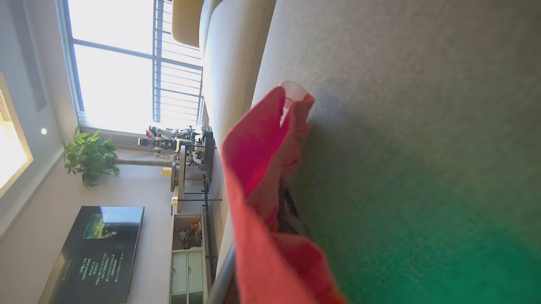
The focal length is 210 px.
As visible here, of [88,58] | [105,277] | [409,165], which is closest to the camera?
[409,165]

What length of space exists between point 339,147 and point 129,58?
13.872ft

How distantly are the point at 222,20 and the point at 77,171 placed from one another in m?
3.37

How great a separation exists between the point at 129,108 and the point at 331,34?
4489mm

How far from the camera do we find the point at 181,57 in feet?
11.15

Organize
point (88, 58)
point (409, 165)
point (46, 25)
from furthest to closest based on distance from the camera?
point (88, 58) > point (46, 25) > point (409, 165)

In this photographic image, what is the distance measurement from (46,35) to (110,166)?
6.411 ft

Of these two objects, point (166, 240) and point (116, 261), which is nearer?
point (116, 261)

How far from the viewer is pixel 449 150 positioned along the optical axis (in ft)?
0.22

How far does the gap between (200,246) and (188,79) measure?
2.82m

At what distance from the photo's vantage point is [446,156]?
0.07m

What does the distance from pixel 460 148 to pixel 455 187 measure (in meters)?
0.01

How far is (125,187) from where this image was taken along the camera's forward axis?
3039mm

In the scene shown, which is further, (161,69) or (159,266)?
(161,69)

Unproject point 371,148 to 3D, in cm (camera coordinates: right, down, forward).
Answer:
(4.5, -0.9, 9.3)

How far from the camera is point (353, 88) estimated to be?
10.5 cm

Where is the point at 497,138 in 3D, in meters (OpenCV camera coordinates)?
(0.064, -0.009, 0.056)

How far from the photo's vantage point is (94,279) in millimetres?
1969

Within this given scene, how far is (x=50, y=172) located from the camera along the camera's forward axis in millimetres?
2877

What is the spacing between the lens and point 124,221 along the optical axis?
2545 mm

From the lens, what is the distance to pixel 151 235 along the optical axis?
8.404 feet

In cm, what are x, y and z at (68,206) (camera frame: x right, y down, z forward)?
(-259.0, 48.0, 256.7)

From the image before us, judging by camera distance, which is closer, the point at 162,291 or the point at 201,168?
the point at 162,291
